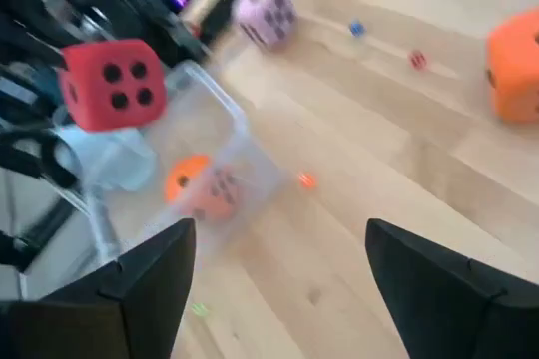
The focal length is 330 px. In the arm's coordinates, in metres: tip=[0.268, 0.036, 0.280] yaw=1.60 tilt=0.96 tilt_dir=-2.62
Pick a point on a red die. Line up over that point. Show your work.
Red die: pixel (112, 85)
Spot straight below the gripper: (429, 299)
Gap right in the picture ≈ -0.190 m
Gap up in the picture ≈ 0.177 m
Picture right, in the arm's axes = (cos(yaw), sin(yaw)) = (cos(1.60), sin(1.60)) = (-0.029, 1.000)
Picture up, in the arm's axes = (-sin(yaw), cos(yaw)) = (-1.000, -0.029)
Move = gap right × picture right + gap up × picture up = -0.190 × (-0.029, 1.000) + 0.177 × (-1.000, -0.029) = (-0.171, -0.195) m
Goal = tip + move = (0.268, 0.036) + (-0.171, -0.195) = (0.097, -0.159) m
Distance to move = √((-0.171)² + (-0.195)²) = 0.259 m
Lined up before moving (within 0.02 m)? 0.259 ≥ 0.02, so no
